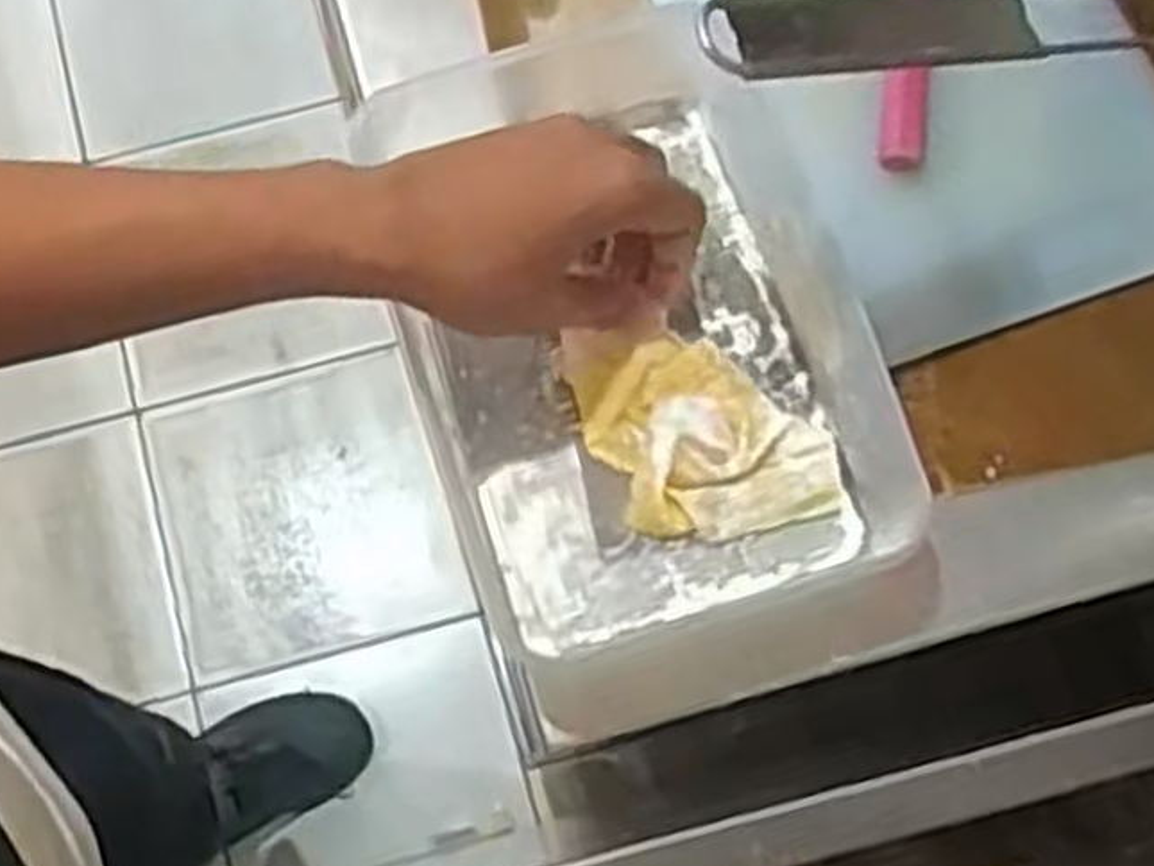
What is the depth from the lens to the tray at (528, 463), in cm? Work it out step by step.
Opposite edges: (546, 42), (752, 698)
True size across the line of sight ≈ 27.7 cm
Apparent size = √((752 - 546)² + (698 - 42)²) = 688 px
Focal length ≈ 1400 px
Distance from the camera = focal length × true size / apparent size = 1400 × 27.7 / 688 = 56.4 cm
